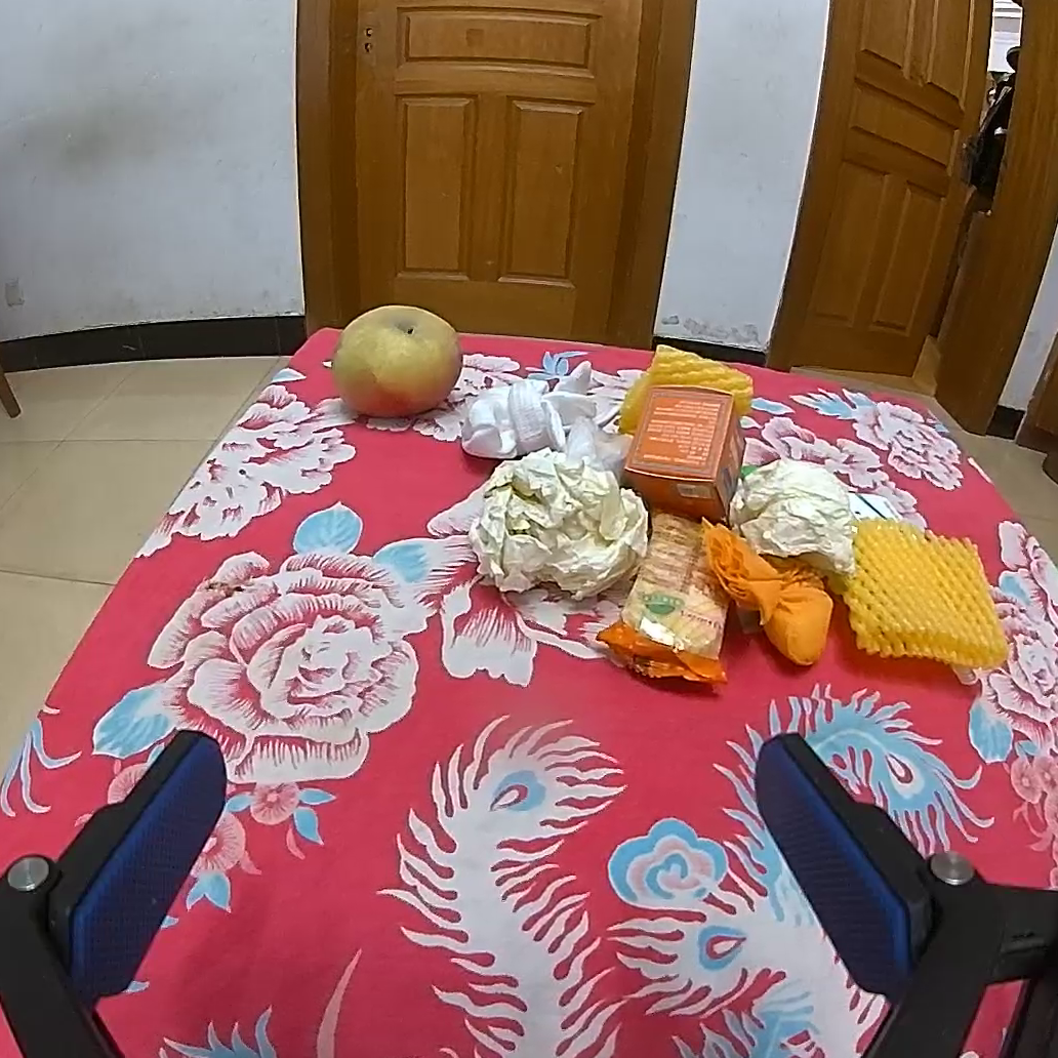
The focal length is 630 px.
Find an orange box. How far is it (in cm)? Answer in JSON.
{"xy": [687, 448], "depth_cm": 27.1}
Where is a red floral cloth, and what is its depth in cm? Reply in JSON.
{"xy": [493, 925], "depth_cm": 15.9}
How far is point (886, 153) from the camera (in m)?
1.425
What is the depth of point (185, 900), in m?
0.152
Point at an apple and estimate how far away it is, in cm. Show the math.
Location: (397, 360)
Endpoints: (332, 360), (461, 360)
Apparent span = 461 - 332 = 129 px
Real span ~ 7.5 cm
Depth = focal length * real span / apparent span = 630 * 7.5 / 129 = 36.6 cm
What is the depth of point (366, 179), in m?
1.575
